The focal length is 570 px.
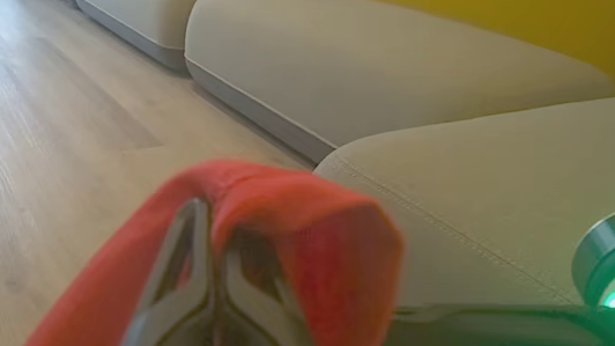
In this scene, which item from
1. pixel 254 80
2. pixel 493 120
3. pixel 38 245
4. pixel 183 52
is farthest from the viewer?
pixel 183 52

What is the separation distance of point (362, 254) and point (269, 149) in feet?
4.71

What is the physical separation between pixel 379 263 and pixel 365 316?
10 mm

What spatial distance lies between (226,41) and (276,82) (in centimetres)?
28.5

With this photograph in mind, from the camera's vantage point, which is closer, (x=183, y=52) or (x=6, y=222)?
(x=6, y=222)

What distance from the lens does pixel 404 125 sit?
1.14 m

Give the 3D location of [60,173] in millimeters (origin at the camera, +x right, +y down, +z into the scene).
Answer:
(-573, 1, 1246)

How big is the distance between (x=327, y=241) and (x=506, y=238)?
506 mm

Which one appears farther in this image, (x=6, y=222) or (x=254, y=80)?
(x=254, y=80)

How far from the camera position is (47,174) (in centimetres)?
122.8

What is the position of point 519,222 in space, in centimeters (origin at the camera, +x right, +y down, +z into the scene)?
(20.2, 4.7, 57.9)

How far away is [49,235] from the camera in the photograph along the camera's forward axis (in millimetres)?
1028

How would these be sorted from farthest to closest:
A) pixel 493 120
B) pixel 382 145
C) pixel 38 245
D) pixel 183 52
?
1. pixel 183 52
2. pixel 38 245
3. pixel 493 120
4. pixel 382 145

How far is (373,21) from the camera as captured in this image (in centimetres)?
144.6

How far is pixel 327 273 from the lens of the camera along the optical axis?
99mm

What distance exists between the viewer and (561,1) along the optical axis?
159.2cm

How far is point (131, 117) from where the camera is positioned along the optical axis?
159.3 centimetres

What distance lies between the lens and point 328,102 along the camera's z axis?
130.7cm

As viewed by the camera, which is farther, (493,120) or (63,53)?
(63,53)

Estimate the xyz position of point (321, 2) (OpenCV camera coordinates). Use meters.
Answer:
(0.037, -0.492, 1.627)

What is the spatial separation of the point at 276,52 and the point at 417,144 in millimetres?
808

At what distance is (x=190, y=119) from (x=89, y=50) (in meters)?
0.81

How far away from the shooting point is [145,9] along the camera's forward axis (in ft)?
6.62
